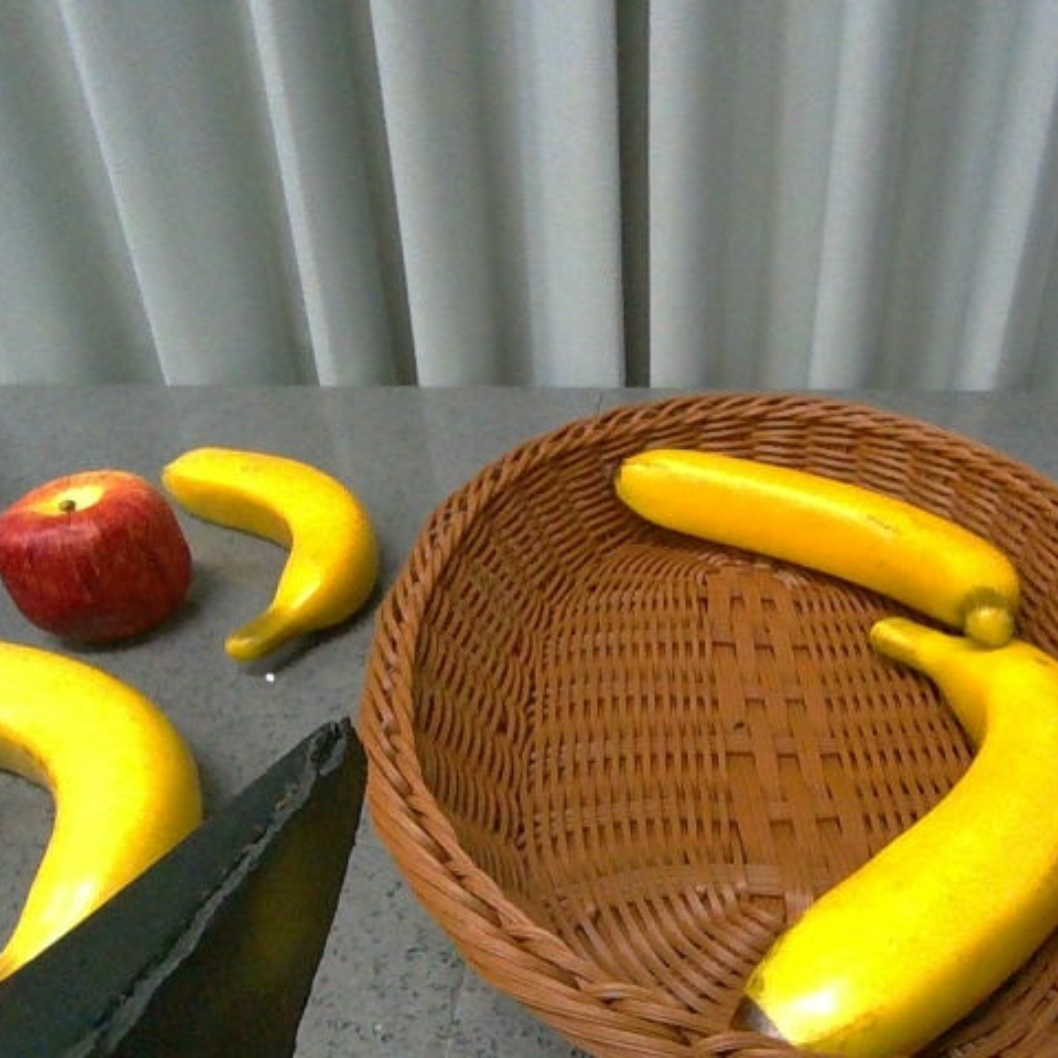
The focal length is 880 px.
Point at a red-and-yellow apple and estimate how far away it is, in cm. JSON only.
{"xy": [93, 563], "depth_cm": 34.9}
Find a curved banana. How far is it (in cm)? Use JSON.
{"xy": [915, 937], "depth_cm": 19.5}
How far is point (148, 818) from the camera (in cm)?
24.9
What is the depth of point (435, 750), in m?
0.256
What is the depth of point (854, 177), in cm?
57.1
